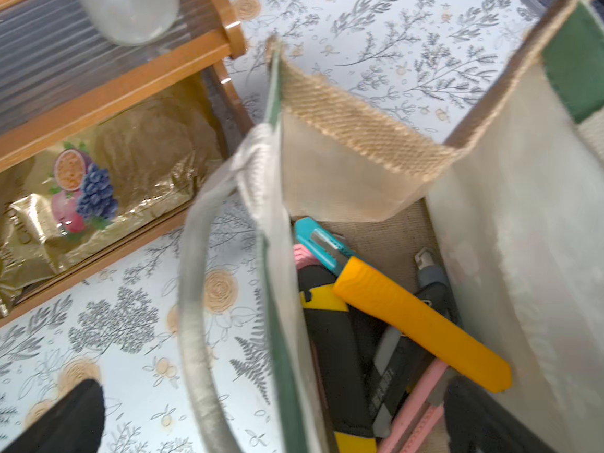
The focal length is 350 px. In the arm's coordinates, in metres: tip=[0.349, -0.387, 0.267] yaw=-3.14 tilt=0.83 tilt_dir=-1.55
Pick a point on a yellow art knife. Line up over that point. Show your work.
Yellow art knife: at (421, 324)
Spot straight below the gripper: (275, 352)
Error right in the picture ≈ 0.116 m
Error up in the picture ≈ 0.022 m
Picture right, in the arm's axes = (cos(yaw), sin(yaw)) = (cos(-3.14), sin(-3.14)) = (-1.000, -0.002)
Picture up, in the arm's axes = (-sin(yaw), cos(yaw)) = (0.002, -1.000)
Move = error right · picture right + error up · picture up = 0.116 · (-1.000, -0.002) + 0.022 · (0.002, -1.000) = (-0.116, -0.022) m
Goal = tip + move = (0.349, -0.387) + (-0.116, -0.022) = (0.233, -0.409) m
Length of the move = √((-0.116)² + (-0.022)²) = 0.118 m
Lined up already (within 0.02 m)? 0.118 ≥ 0.02, so no
